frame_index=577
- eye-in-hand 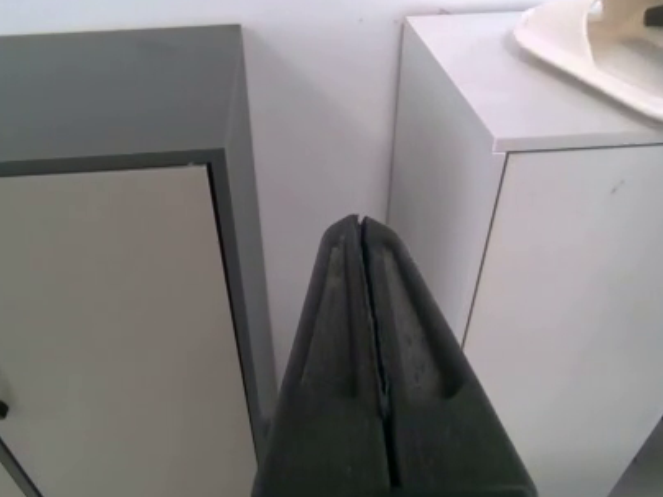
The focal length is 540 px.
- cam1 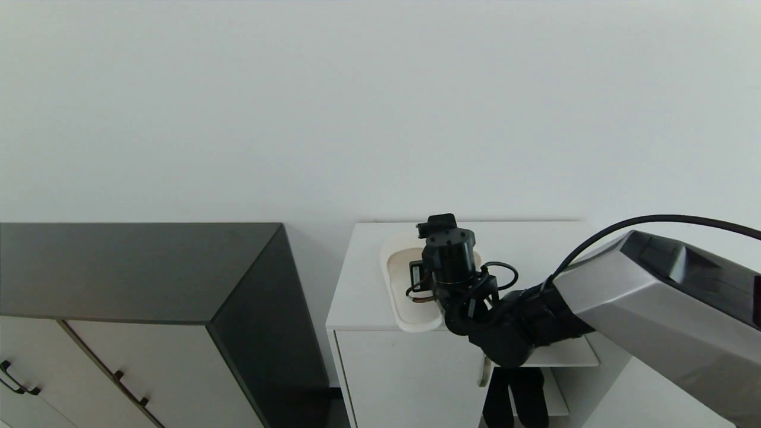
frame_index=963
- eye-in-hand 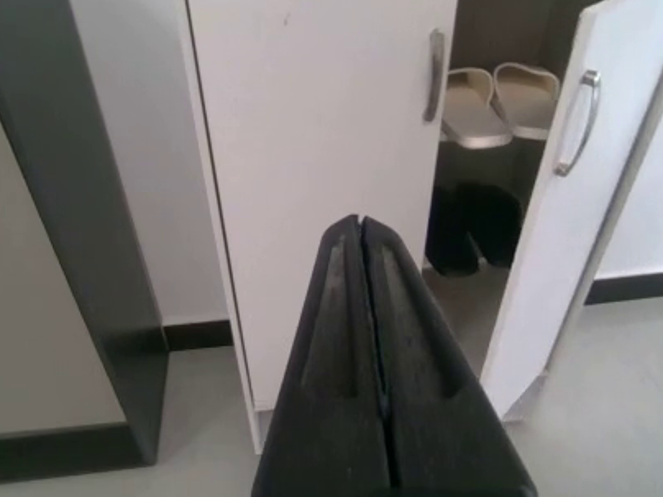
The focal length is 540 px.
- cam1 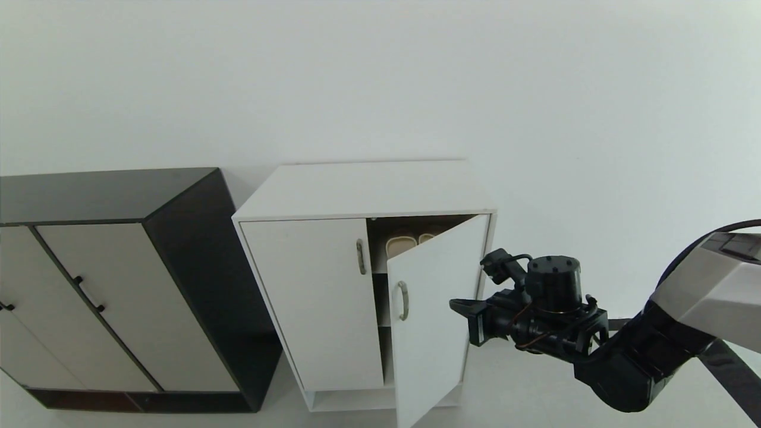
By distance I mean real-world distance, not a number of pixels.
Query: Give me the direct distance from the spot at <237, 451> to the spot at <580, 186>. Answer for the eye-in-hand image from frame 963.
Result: about 674 mm
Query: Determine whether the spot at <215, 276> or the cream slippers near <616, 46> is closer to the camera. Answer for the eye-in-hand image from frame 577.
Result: the spot at <215, 276>
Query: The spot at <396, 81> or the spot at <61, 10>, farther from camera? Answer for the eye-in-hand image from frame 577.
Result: the spot at <396, 81>
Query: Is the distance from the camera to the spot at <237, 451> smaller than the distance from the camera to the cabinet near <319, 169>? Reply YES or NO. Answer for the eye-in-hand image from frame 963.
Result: NO
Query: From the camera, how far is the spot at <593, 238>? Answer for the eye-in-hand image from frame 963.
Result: about 680 mm
